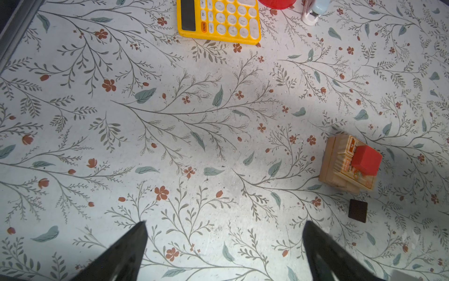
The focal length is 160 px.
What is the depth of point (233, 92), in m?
0.26
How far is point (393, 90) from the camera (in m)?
0.32
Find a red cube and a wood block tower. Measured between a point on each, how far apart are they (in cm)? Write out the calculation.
Red cube: at (365, 160), depth: about 22.2 cm
Wood block tower: at (340, 165), depth: about 23.4 cm
Difference across the image: about 2.7 cm
Depth difference = 23.4 - 22.2 = 1.2 cm
Straight-line distance = sqrt(difference across the image^2 + depth difference^2) = sqrt(2.7^2 + 1.2^2) = 3.0 cm
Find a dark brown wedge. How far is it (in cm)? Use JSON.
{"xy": [357, 211], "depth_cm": 25.7}
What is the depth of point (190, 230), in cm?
22.3
